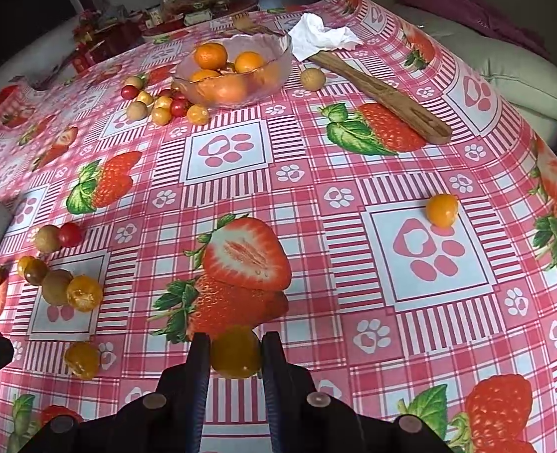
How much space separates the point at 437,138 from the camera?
0.722 ft

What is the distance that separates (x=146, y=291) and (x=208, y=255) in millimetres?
46

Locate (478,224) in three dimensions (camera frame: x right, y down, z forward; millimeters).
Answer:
(136, -6, 176)

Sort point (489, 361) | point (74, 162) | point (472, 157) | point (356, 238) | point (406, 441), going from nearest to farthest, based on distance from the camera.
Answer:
point (406, 441) → point (489, 361) → point (356, 238) → point (472, 157) → point (74, 162)

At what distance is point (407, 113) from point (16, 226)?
0.415m

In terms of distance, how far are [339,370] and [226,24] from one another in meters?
0.642

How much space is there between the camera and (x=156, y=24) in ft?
5.005

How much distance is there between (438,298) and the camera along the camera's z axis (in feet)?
0.500

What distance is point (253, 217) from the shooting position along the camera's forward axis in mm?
202

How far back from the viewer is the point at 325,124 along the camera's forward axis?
255 mm

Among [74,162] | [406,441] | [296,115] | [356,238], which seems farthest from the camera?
[74,162]

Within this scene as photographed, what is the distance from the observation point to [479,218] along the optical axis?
0.585ft

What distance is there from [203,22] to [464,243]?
1.744m

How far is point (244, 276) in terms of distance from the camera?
176mm

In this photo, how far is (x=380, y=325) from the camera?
0.486 feet

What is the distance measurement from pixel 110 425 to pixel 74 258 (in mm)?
201

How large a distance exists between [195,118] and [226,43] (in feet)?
0.410

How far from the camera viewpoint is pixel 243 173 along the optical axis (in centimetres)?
23.0

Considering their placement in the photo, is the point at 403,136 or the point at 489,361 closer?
the point at 489,361

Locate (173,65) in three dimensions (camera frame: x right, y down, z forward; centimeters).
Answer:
(-15.6, -26.4, 42.4)

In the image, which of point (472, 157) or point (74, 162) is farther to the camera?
point (74, 162)

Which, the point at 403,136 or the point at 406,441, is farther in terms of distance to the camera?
the point at 403,136

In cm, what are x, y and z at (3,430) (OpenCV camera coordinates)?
(-19.9, 14.6, 11.7)
